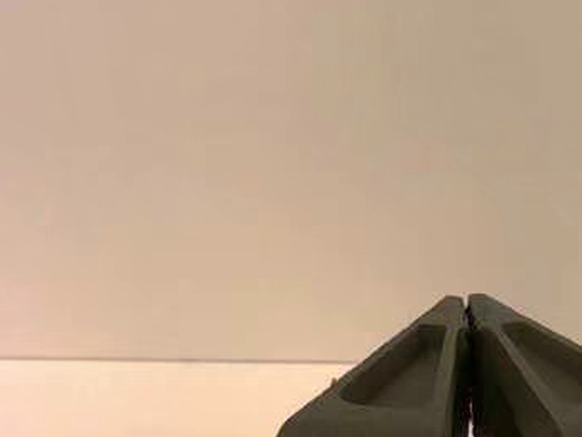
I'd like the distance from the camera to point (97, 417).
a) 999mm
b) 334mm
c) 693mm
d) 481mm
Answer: c
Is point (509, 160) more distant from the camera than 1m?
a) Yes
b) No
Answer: b
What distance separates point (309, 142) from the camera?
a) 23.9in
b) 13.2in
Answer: a
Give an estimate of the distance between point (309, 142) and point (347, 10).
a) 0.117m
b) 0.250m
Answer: a
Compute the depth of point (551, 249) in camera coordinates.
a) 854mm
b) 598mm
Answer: b
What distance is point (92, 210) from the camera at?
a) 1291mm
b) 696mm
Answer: b
